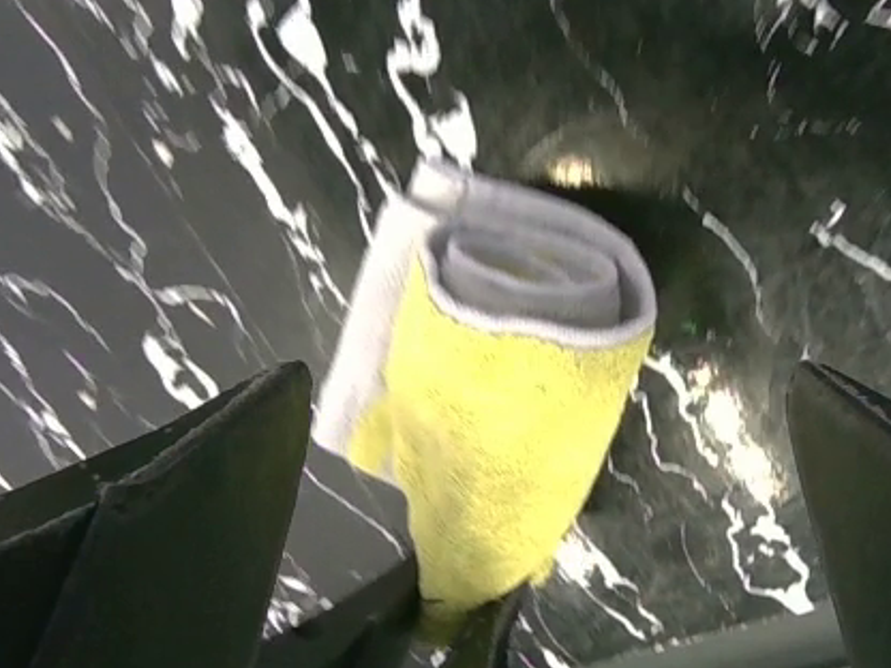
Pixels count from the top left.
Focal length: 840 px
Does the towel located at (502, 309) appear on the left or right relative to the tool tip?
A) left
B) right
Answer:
A
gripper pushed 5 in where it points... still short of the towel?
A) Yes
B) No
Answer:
B
